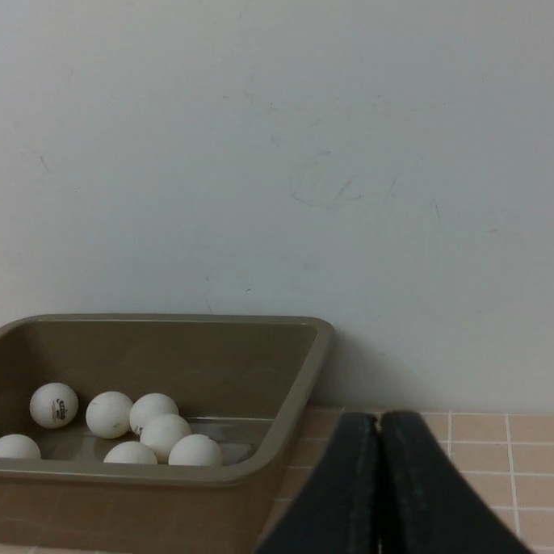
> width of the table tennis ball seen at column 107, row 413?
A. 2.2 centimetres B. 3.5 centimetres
B.
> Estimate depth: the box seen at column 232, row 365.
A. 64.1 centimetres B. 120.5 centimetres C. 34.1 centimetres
A.
